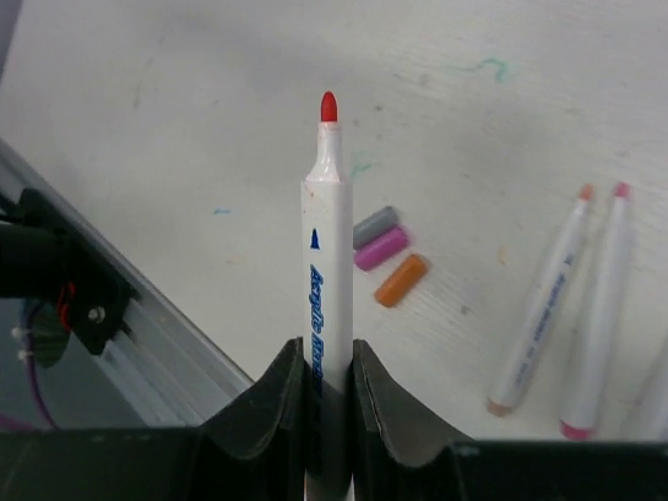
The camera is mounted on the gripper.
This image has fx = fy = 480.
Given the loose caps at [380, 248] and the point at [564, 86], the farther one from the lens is the loose caps at [380, 248].
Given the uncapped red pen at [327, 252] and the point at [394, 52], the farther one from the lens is the point at [394, 52].
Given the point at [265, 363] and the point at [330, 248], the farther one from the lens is the point at [265, 363].
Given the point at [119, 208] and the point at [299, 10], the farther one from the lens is the point at [119, 208].
